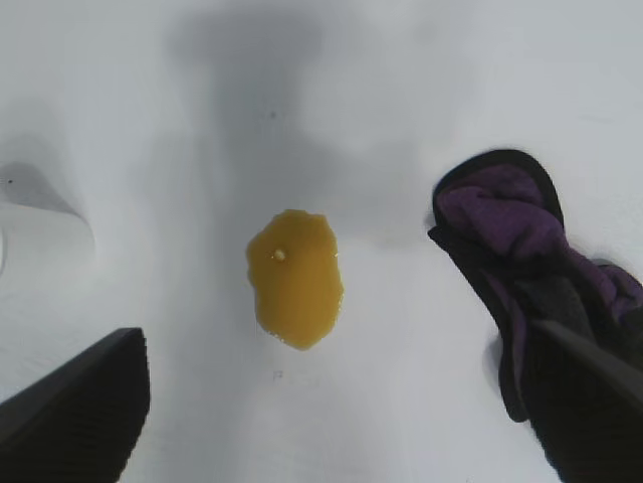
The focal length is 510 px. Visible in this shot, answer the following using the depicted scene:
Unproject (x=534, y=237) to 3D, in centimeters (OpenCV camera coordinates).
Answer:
(10.1, 0.4, 24.9)

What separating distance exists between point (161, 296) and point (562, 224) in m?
0.237

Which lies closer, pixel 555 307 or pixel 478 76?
pixel 555 307

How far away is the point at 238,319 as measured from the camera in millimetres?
313

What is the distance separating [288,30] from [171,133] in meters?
0.098

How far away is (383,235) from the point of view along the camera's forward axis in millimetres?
288

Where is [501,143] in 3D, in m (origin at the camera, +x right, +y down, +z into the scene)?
(0.093, -0.045, 0.271)

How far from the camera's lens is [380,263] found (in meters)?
0.288

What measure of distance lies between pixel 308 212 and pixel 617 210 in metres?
0.159

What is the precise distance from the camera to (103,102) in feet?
1.131

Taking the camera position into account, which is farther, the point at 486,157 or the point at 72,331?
the point at 72,331

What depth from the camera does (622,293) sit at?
245 mm

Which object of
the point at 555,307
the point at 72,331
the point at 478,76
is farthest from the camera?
the point at 72,331

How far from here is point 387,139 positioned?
289 mm

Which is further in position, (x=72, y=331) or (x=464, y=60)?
(x=72, y=331)

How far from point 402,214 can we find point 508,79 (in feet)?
0.292

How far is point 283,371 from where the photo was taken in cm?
30.3

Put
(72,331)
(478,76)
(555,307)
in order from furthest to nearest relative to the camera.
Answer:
(72,331) > (478,76) > (555,307)

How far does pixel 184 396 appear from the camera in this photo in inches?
12.64

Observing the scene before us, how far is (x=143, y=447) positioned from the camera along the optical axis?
12.94 inches

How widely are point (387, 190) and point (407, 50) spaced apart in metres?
0.078

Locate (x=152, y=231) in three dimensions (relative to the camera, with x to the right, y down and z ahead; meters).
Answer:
(-0.111, 0.001, 0.332)

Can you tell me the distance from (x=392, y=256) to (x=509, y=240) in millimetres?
63
